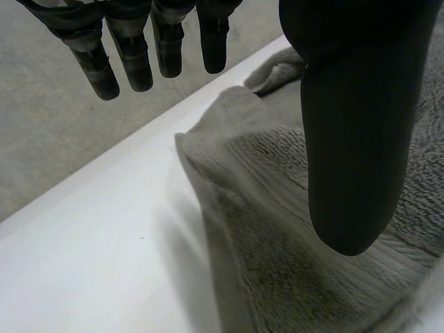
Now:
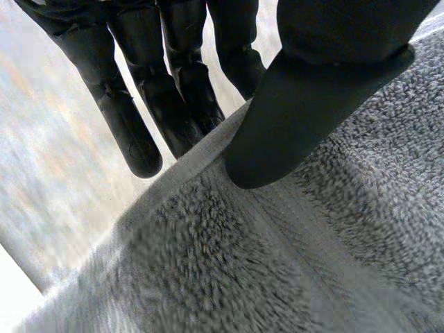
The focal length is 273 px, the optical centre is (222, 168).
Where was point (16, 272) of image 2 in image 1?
out of view
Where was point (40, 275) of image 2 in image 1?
out of view
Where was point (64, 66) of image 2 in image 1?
out of view
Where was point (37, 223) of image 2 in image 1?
out of view
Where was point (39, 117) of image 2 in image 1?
out of view
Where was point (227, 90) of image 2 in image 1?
out of view
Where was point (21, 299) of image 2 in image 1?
out of view
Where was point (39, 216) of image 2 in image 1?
out of view
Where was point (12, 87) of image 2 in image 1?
out of view
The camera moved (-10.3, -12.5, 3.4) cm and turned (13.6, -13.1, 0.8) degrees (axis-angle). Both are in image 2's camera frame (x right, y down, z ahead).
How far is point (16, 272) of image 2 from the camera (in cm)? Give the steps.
Same point in image 1: out of view, so can't triangulate
Estimated depth: about 54.9 cm
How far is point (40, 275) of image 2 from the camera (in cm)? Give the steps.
Same point in image 1: out of view, so can't triangulate
Estimated depth: about 58.5 cm
